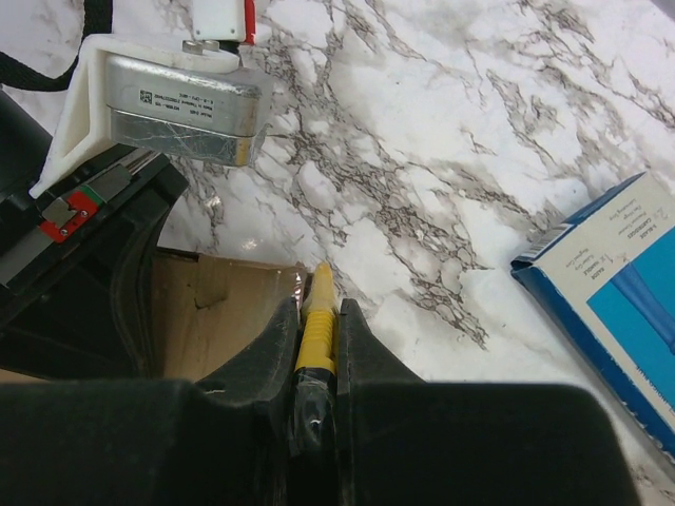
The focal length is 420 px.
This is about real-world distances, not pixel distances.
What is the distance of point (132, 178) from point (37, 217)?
33 mm

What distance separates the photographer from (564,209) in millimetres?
314

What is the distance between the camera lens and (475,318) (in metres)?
0.292

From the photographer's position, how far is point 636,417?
0.873ft

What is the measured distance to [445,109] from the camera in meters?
0.326

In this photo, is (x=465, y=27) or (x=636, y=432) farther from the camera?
(x=465, y=27)

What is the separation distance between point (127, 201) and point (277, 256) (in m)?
0.155

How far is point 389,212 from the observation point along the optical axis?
0.306 meters

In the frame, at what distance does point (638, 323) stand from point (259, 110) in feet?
0.918

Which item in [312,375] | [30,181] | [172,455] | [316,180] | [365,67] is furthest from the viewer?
[365,67]

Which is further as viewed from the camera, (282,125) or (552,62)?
(552,62)

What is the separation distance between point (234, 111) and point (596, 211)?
0.872 feet

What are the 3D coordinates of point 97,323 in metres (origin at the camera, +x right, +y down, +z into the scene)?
(-0.101, 0.028, 0.171)

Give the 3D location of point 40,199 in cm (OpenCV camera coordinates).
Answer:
(-9.0, -1.7, 12.2)

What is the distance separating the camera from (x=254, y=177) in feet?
1.003

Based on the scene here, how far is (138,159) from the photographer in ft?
0.530

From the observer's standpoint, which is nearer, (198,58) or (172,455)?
(172,455)

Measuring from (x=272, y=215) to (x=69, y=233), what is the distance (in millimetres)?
175

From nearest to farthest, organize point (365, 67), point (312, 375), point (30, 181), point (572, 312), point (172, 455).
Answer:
point (172, 455), point (312, 375), point (30, 181), point (572, 312), point (365, 67)

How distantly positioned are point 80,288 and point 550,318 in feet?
0.944

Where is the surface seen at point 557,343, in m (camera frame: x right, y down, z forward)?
(0.154, 0.062, 0.292)

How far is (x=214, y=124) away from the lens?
11.5 centimetres

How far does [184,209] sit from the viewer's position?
0.298m
